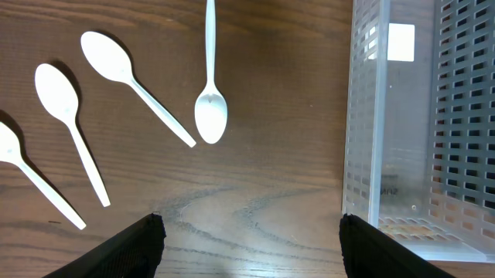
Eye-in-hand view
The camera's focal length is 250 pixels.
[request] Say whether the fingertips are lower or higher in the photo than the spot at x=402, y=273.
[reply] Higher.
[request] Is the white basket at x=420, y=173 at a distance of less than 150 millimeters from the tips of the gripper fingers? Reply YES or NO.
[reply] NO.
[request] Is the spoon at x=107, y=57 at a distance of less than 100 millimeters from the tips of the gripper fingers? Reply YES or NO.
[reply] NO.
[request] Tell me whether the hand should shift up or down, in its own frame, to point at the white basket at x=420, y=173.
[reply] Down.
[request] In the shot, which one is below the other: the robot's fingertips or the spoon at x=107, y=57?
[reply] The robot's fingertips.
